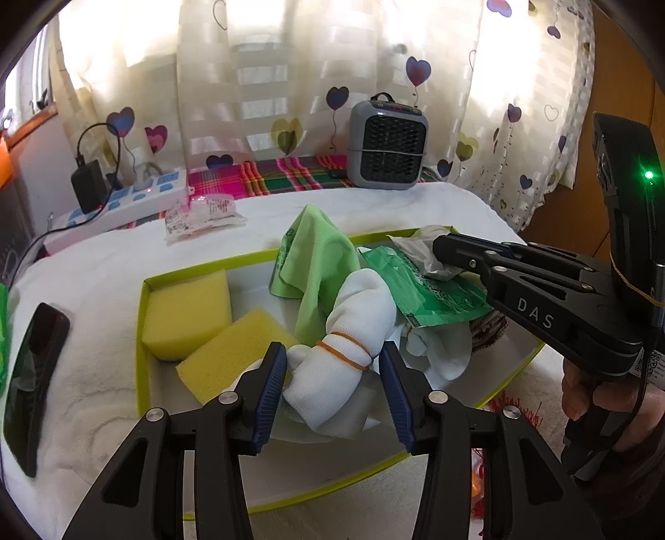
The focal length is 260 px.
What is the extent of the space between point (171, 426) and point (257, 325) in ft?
0.25

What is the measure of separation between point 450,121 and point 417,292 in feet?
1.54

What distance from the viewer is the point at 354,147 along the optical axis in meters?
0.31

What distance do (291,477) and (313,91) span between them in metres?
0.46

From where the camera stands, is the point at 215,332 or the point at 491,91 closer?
the point at 215,332

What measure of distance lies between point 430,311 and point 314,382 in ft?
0.22

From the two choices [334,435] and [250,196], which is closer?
[334,435]

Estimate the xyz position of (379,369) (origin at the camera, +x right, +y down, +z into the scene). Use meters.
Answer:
(0.022, 0.039, 0.110)

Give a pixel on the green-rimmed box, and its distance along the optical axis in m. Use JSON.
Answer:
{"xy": [144, 332], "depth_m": 0.121}

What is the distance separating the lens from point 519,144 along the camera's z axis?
560 mm

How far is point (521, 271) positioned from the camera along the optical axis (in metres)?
0.10

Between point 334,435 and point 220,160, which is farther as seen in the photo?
point 220,160

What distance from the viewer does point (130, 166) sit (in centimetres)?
27.3

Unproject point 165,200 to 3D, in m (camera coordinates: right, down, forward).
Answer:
(-0.213, -0.105, 0.268)

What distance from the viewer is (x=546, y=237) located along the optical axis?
0.71 m

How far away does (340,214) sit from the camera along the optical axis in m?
0.29

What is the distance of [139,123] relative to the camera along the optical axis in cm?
23.9

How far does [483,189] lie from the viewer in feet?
2.32
